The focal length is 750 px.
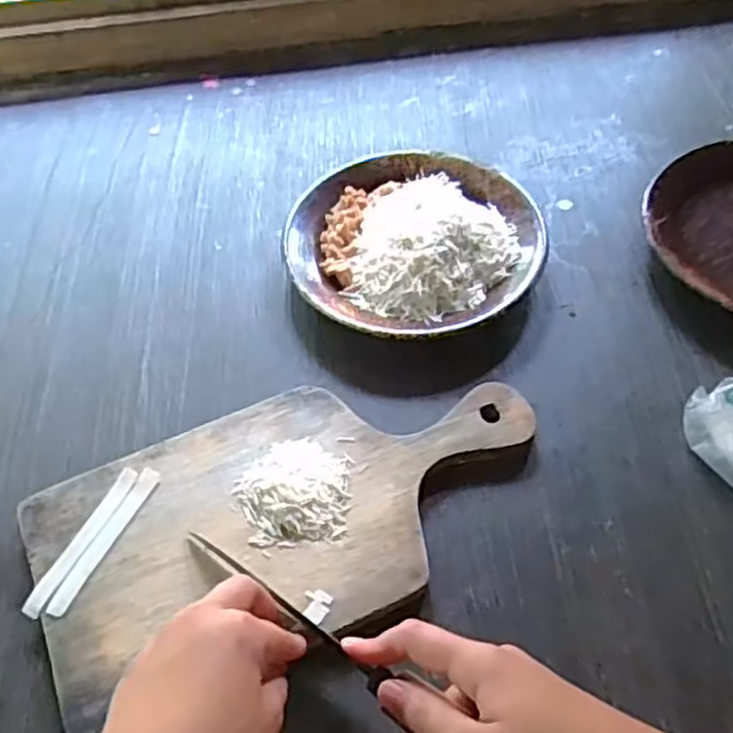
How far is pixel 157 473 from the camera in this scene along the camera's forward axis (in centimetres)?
46.1

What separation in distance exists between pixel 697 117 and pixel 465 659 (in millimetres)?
543

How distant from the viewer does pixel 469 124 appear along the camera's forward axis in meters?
0.686

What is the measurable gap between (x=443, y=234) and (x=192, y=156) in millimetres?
267

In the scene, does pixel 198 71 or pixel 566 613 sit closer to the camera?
pixel 566 613

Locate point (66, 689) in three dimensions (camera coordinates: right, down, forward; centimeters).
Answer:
(-15.9, 17.1, 38.5)

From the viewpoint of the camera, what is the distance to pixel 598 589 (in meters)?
0.428

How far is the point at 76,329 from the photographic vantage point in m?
0.555

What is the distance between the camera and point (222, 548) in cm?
43.3

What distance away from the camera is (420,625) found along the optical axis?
0.353 meters

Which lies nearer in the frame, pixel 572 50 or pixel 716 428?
pixel 716 428

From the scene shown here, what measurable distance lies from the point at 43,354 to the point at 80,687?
252 mm

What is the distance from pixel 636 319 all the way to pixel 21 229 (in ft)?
1.622

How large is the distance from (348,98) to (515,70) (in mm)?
163

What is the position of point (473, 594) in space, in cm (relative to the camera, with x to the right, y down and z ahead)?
(6.1, 13.1, 42.8)

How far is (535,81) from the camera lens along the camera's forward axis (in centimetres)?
72.2

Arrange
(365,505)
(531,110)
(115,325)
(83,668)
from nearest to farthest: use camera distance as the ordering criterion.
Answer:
1. (83,668)
2. (365,505)
3. (115,325)
4. (531,110)

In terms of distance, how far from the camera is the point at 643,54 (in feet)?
2.413

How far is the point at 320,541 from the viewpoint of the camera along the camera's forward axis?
43.5 centimetres

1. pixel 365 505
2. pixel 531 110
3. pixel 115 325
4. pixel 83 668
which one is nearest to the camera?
pixel 83 668

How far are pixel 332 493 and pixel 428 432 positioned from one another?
7.5cm

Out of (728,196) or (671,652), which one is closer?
(671,652)

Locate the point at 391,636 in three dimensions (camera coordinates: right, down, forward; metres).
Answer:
(0.012, 0.130, 0.355)
